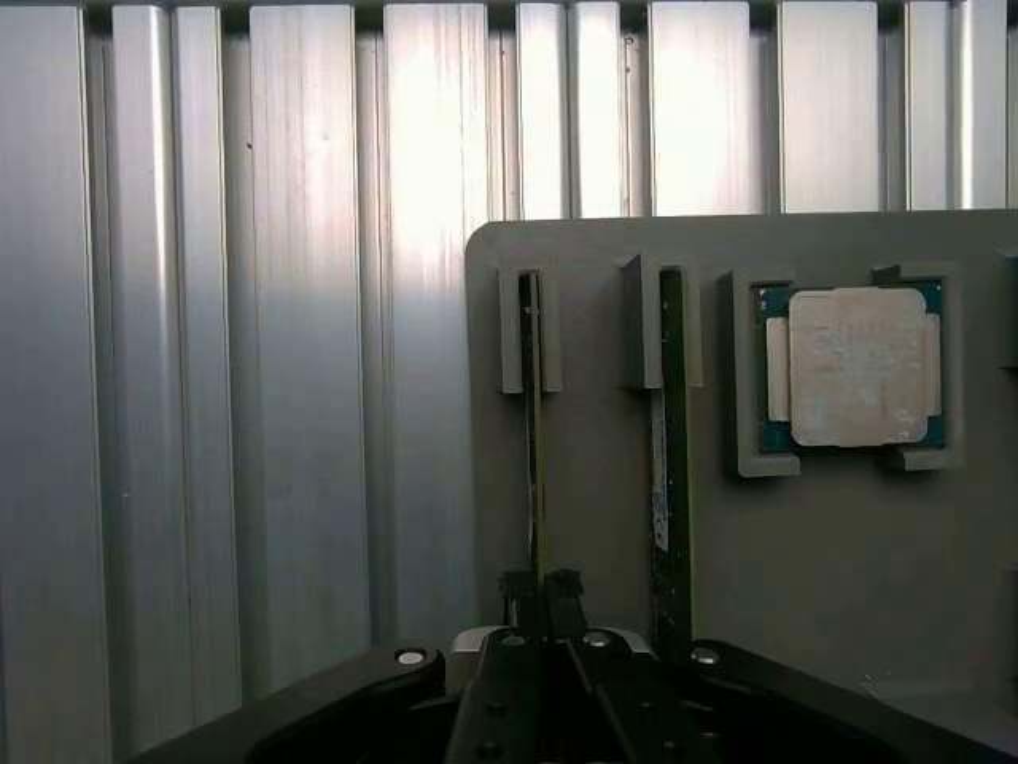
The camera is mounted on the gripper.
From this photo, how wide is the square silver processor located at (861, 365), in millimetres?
42 mm
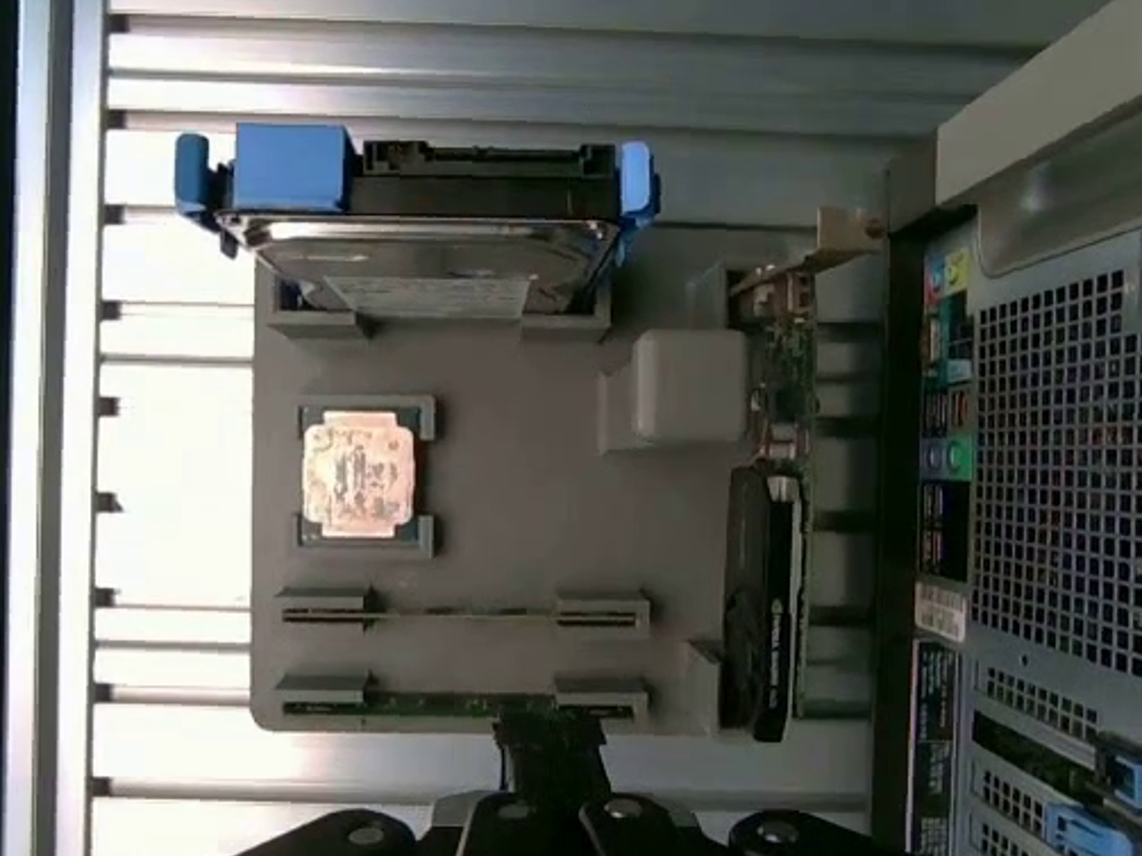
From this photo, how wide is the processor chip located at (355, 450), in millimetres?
43 mm
